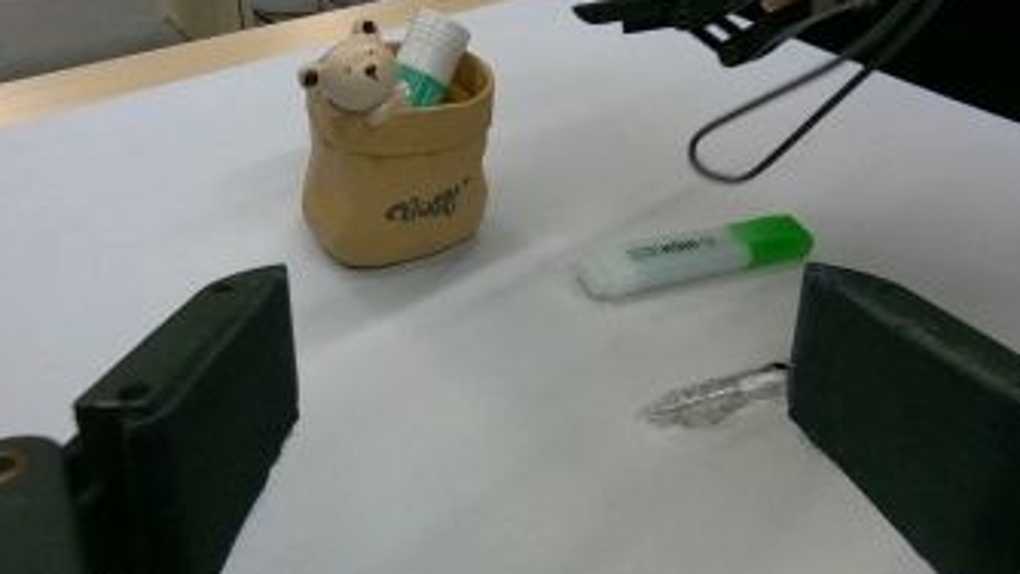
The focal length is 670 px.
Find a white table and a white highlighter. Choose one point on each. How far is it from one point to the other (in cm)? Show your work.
White table: pixel (56, 267), depth ≈ 27.9 cm
White highlighter: pixel (691, 254), depth ≈ 30.1 cm
Offset in the image plane ≈ 27.5 cm
Depth offset = 30.1 - 27.9 = 2.2 cm
Total distance = sqrt(offset in the image plane^2 + depth offset^2) = sqrt(27.5^2 + 2.2^2) = 27.6 cm
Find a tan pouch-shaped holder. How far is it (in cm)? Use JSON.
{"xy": [398, 175], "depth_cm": 26.5}
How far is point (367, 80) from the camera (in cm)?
23.3
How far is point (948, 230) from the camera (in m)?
0.360
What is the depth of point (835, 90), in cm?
48.8
